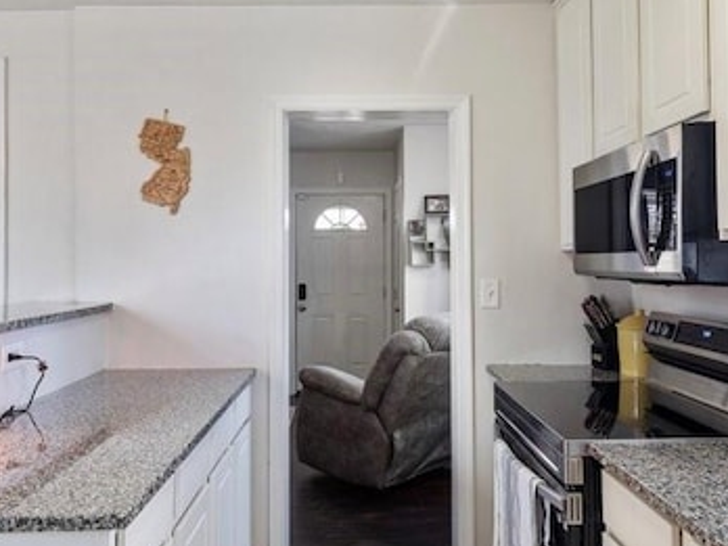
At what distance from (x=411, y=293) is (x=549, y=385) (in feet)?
10.8

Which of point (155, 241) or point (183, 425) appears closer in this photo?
point (183, 425)

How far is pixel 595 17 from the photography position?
239 centimetres

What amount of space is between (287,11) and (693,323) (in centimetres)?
200

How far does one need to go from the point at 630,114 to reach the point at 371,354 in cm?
477

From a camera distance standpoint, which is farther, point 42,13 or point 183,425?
point 42,13

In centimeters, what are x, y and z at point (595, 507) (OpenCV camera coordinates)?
(55, 56, 157)

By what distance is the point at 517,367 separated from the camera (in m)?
2.77

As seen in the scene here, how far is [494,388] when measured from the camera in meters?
2.53

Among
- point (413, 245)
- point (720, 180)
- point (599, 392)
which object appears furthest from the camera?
point (413, 245)

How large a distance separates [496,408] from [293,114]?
1.48 metres

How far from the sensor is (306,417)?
3900 millimetres

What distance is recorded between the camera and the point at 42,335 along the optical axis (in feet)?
7.36

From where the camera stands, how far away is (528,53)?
9.36 feet

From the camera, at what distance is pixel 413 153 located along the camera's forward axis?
556cm

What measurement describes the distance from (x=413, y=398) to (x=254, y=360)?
43.3 inches

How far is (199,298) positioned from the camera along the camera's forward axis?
283cm

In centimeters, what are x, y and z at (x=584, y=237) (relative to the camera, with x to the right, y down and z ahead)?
(78, -12, 236)

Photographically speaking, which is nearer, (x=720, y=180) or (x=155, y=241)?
(x=720, y=180)

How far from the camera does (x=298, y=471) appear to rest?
417cm

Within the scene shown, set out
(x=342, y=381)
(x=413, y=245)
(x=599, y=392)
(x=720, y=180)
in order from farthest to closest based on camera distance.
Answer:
(x=413, y=245)
(x=342, y=381)
(x=599, y=392)
(x=720, y=180)

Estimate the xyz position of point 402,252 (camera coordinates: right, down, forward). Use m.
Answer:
(0.34, -0.18, 5.90)

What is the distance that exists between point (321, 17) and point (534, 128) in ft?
3.34
